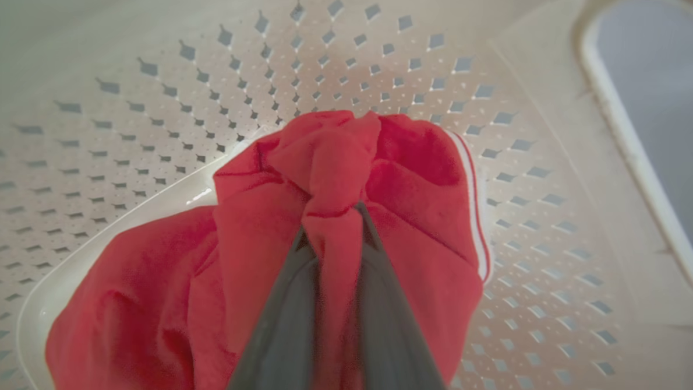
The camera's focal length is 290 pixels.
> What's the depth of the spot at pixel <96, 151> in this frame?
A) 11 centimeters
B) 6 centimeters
A)
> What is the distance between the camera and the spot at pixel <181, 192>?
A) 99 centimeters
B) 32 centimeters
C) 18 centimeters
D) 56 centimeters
C)
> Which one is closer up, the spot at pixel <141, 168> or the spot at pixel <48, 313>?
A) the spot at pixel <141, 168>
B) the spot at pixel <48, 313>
A)
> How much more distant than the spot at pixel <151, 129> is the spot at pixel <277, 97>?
3 centimeters
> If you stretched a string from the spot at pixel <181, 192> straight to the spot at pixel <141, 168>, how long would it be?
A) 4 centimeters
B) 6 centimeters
A)
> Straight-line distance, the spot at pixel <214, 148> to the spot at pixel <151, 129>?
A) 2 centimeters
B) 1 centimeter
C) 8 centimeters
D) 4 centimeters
D)
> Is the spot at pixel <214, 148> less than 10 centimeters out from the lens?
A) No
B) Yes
A)
